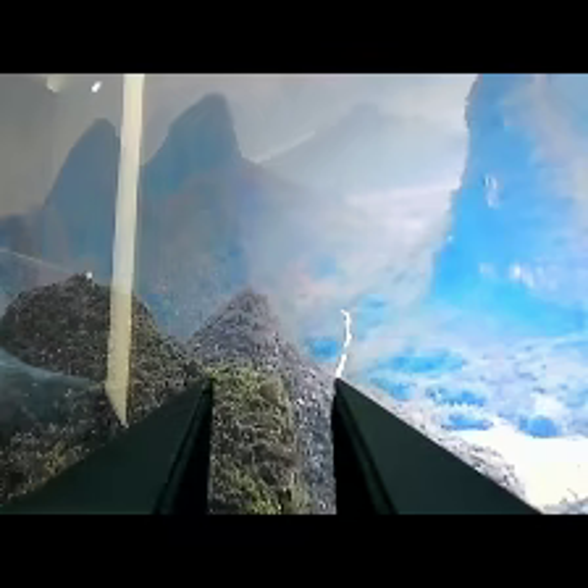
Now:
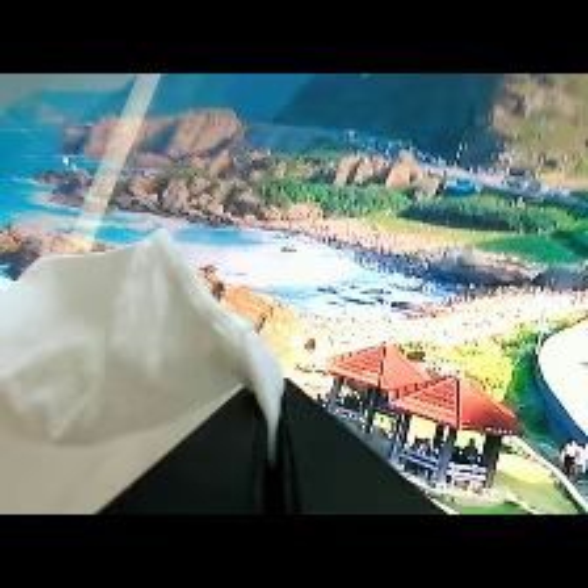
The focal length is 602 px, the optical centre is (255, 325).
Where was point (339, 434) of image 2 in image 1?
on the gripper
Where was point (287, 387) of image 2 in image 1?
on the gripper
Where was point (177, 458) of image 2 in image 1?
on the gripper
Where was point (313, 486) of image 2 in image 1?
on the gripper
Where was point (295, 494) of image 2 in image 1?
on the gripper
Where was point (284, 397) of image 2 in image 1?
on the gripper
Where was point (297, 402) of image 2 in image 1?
on the gripper
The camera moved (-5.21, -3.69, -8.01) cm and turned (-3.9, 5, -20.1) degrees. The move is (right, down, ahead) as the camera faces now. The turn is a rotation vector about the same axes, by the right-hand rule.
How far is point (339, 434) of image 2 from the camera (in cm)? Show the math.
Match in image 1: it moves with the camera, so can't triangulate
Depth: about 12.8 cm
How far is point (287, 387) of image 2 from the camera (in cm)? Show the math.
Match in image 1: it moves with the camera, so can't triangulate
Depth: about 15.8 cm
